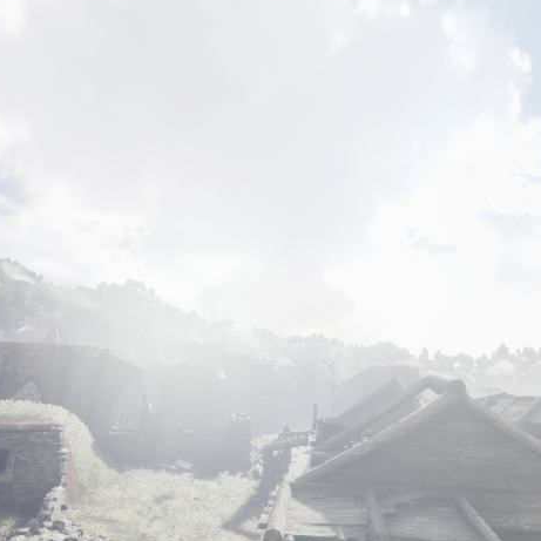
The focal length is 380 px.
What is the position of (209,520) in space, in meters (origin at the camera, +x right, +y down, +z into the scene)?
(-2.40, 10.31, 15.29)

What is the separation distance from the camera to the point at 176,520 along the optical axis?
1499 centimetres

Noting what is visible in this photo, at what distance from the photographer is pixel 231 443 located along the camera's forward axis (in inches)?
986

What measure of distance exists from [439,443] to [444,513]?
1.65m

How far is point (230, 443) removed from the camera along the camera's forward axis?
2525 cm

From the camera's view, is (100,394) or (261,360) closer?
(100,394)

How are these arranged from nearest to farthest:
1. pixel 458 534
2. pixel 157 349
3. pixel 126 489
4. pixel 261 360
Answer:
pixel 458 534 < pixel 126 489 < pixel 261 360 < pixel 157 349

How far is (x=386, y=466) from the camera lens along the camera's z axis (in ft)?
31.5

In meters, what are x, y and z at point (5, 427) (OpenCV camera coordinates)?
(-9.81, 6.01, 14.93)

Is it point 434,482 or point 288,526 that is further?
point 434,482

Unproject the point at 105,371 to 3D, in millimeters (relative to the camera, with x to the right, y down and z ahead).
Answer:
(-9994, 6390, 24026)

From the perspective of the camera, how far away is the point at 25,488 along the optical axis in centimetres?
1444

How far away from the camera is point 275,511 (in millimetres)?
8424

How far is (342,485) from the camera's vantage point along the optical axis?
9.62m

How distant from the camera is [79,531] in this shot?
1251 centimetres

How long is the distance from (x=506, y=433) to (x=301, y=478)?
18.3ft

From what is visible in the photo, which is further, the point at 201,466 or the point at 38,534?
the point at 201,466

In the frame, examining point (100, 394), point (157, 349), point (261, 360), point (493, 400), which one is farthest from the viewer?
point (157, 349)

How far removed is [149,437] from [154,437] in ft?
0.90

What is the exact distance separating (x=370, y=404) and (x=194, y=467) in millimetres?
11379

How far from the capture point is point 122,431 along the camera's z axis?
77.6 ft

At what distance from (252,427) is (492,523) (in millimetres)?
44253

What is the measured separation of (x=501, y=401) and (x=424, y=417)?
23.6 meters
